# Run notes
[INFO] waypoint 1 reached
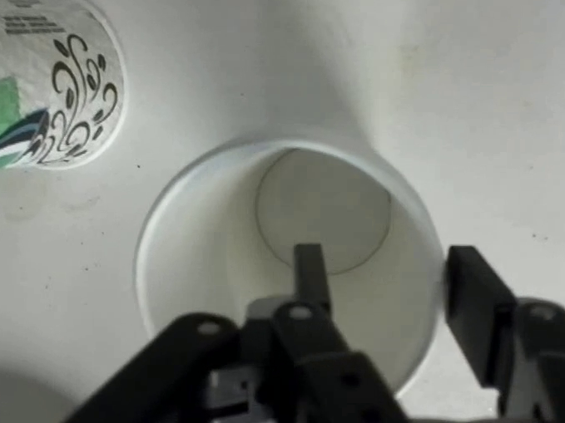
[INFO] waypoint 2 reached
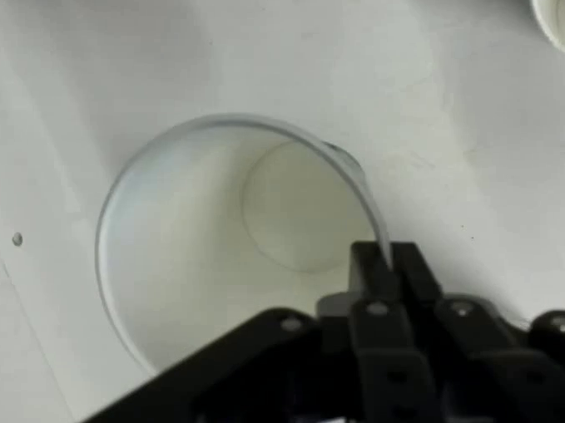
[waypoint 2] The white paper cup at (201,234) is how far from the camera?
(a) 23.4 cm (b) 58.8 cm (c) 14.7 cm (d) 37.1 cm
(a)
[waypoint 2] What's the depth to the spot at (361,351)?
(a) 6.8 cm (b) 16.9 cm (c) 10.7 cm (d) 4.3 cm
(c)
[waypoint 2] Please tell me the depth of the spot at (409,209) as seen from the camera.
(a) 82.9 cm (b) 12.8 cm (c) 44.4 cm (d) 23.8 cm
(c)
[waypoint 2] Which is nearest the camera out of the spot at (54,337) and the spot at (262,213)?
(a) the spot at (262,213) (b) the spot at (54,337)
(a)
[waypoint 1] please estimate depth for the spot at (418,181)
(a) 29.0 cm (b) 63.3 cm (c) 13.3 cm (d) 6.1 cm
(a)
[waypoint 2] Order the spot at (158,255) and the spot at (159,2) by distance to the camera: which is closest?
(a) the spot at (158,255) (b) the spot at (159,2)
(a)
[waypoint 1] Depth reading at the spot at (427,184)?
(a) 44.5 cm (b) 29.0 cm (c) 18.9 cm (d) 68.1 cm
(b)
